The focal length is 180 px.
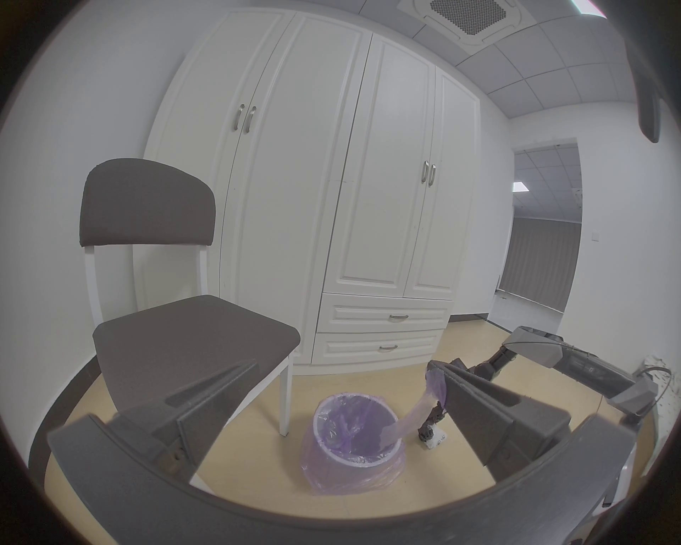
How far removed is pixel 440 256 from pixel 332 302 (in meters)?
0.605

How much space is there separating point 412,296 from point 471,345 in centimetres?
110.2

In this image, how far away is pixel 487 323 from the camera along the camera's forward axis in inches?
78.60

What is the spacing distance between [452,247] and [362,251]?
0.531 m

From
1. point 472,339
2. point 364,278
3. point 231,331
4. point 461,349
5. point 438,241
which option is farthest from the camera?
point 472,339

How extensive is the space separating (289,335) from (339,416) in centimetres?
31.1

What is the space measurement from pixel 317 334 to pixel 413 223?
25.64 inches

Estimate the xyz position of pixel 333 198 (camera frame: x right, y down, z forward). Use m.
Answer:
(-0.024, -0.282, 0.661)

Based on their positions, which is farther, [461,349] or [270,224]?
[461,349]

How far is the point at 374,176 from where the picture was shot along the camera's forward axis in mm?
682

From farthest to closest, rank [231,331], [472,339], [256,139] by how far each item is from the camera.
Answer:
1. [472,339]
2. [256,139]
3. [231,331]

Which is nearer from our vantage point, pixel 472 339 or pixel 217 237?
pixel 217 237

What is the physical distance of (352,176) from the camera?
660 mm

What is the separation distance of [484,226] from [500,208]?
1.492ft

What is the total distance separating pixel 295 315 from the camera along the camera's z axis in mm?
732

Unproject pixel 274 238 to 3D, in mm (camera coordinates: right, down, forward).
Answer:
(-237, -128, 636)

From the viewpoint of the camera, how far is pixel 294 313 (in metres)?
0.728

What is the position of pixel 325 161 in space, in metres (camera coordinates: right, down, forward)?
(-0.053, -0.416, 0.617)

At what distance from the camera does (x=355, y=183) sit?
2.201 feet

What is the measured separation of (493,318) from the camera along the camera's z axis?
2130mm

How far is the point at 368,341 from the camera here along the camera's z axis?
34.36 inches

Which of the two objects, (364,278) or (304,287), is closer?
(304,287)

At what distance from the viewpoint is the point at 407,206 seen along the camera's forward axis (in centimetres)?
75.6
